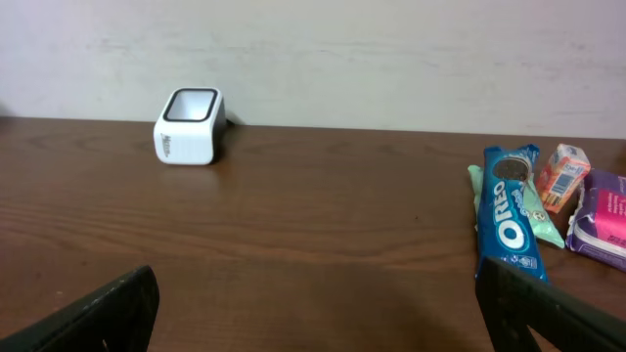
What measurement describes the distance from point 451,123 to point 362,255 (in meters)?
0.386

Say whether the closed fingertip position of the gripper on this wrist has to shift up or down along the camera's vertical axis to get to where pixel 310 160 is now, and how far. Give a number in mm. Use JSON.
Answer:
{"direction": "up", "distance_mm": 57}

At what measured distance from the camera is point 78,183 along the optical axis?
441mm

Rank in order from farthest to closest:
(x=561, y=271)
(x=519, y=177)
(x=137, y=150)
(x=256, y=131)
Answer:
(x=256, y=131) > (x=137, y=150) > (x=519, y=177) > (x=561, y=271)

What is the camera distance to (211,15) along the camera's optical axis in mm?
505

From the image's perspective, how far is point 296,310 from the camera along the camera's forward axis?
10.85 inches

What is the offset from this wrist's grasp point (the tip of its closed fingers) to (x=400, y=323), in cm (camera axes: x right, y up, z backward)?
(7.6, -9.0, -17.1)

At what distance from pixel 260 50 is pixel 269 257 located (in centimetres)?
36.1

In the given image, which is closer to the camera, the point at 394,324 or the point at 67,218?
the point at 394,324

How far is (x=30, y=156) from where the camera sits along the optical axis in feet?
1.652

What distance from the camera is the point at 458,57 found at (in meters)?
0.533

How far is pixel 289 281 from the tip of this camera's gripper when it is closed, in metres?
0.219

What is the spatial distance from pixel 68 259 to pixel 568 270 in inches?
19.88

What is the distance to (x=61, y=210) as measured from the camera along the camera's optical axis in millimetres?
386

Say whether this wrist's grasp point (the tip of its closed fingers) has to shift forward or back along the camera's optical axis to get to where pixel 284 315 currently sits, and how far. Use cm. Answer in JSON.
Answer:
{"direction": "forward", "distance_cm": 17.6}

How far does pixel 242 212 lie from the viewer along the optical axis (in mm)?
390

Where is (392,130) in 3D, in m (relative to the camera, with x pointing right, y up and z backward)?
(0.158, 0.085, -0.609)

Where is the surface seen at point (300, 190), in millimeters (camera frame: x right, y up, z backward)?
(-13, -21, -434)

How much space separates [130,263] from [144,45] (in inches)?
15.56

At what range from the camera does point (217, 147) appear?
0.511m

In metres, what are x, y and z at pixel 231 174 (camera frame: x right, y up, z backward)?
(-0.116, 0.000, -0.467)

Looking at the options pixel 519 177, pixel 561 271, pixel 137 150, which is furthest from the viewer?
pixel 137 150

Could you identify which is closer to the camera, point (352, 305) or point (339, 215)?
point (352, 305)

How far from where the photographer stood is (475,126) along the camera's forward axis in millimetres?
599

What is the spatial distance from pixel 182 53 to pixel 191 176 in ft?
0.758

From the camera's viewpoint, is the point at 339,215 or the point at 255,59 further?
the point at 255,59

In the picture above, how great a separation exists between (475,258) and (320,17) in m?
0.411
